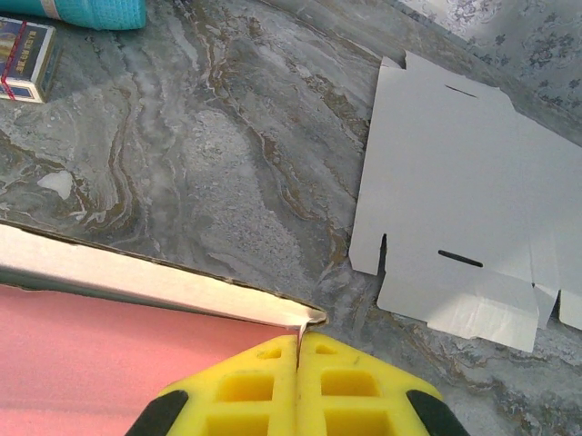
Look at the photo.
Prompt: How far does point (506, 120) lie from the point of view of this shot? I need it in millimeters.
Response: 378 millimeters or so.

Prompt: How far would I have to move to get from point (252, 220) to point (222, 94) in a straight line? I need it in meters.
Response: Roughly 0.121 meters in a straight line.

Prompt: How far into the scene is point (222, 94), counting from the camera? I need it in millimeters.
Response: Depth: 305 millimeters.

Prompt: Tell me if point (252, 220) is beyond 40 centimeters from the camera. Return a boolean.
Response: False

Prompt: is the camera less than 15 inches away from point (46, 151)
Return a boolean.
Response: True

